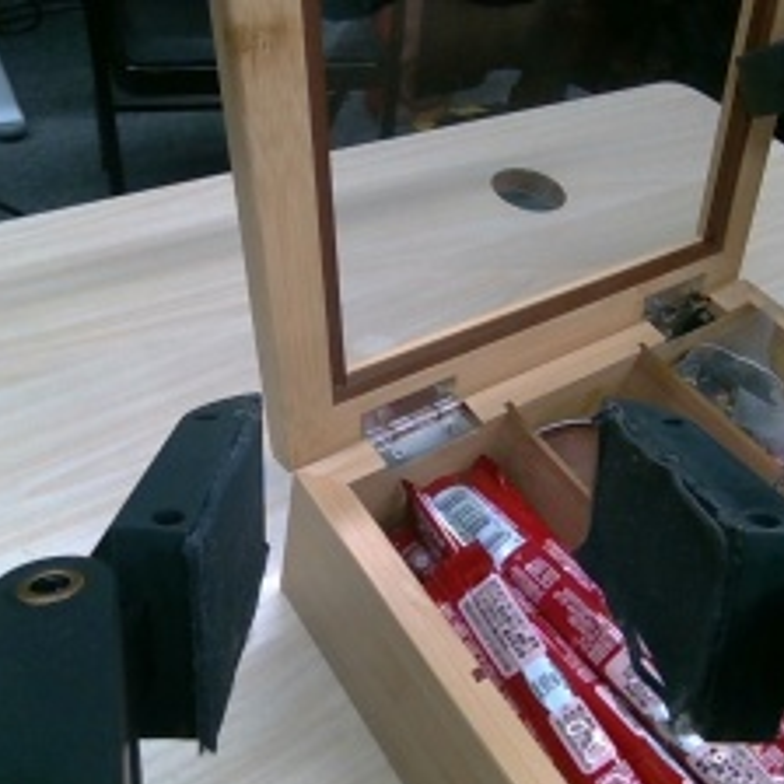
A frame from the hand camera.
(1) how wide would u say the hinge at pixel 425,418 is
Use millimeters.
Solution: 20 mm
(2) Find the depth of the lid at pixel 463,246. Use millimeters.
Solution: 247 mm
